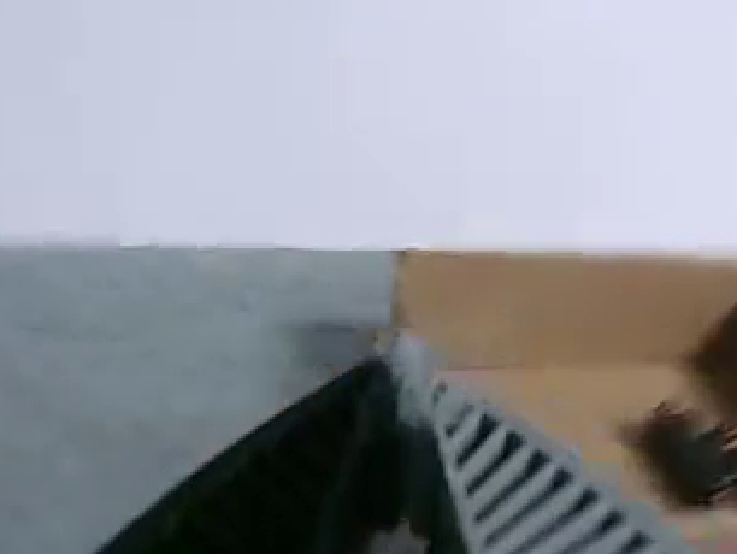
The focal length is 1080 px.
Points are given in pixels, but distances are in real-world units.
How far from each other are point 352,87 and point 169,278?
11.1 cm

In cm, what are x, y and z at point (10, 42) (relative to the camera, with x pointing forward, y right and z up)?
(42.8, -13.7, 9.1)

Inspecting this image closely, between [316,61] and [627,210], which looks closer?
[316,61]

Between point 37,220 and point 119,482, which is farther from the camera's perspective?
point 37,220

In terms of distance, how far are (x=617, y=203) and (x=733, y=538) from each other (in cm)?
25.2

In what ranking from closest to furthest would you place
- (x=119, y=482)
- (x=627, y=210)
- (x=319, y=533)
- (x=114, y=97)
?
(x=319, y=533) < (x=119, y=482) < (x=114, y=97) < (x=627, y=210)

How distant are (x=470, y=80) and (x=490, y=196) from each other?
0.194 feet

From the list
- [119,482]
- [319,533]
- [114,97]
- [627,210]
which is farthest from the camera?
[627,210]

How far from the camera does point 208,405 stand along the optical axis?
0.388 meters

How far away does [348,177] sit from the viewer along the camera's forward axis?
48.4cm

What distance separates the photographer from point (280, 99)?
46.0 cm

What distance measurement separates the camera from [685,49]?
481mm

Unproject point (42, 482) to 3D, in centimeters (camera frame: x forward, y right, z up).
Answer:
(34.5, -9.8, -6.2)

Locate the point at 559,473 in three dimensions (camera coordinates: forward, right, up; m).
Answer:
(0.108, 0.019, -0.020)

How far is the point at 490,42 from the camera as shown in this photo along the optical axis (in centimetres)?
46.3

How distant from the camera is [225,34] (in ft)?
1.448

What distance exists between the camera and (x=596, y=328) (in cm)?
42.9

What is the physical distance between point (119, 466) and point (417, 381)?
0.251 meters

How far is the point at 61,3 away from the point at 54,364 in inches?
5.43

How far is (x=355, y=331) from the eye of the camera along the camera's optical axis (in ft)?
1.455

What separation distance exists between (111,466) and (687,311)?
22.9cm

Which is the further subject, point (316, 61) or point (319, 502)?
point (316, 61)

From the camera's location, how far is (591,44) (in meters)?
0.472
